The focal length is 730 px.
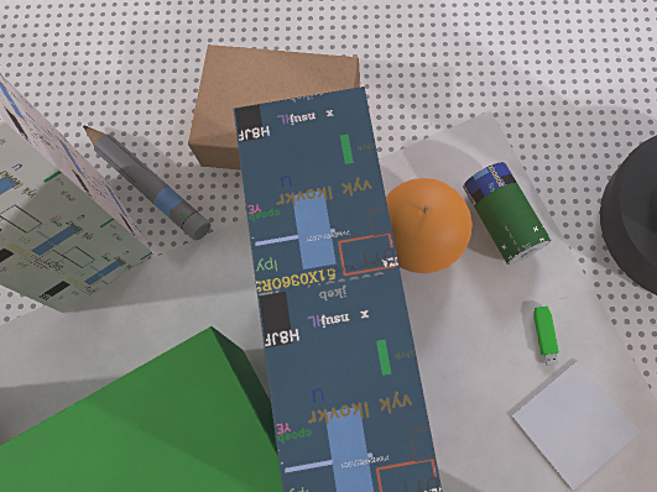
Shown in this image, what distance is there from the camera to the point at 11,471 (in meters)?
0.385

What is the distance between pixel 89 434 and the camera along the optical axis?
388mm

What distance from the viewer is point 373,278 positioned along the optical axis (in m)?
0.284

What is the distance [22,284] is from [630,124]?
0.418 metres

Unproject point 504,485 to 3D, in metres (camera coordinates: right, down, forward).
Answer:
(0.109, 0.149, 0.453)

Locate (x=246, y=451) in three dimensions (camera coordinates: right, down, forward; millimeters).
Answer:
(-41, 105, 379)

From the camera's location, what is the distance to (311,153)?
30.1 cm

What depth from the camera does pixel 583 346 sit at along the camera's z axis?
18.61 inches

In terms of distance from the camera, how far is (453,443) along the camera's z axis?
1.518 ft

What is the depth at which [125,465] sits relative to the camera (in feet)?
1.253

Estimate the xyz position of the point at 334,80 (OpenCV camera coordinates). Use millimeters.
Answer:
(4, -113, 495)

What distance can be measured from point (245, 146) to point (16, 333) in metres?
0.284

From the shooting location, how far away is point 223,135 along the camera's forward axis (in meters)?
0.490

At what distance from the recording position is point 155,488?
37.7 cm
